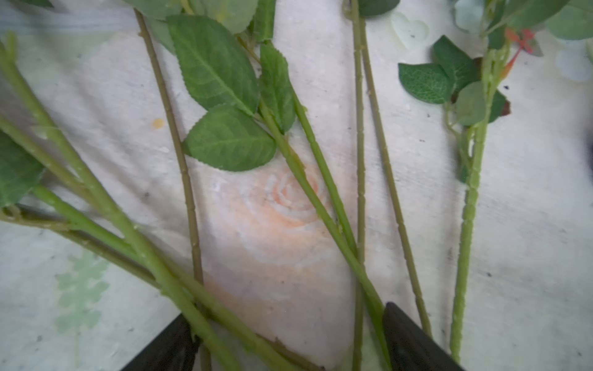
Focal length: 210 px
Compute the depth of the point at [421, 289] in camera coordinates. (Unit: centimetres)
11.9 centimetres from the camera.
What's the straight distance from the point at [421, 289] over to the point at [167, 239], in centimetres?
It's about 14.1 centimetres.
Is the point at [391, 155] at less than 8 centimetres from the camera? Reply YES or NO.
NO
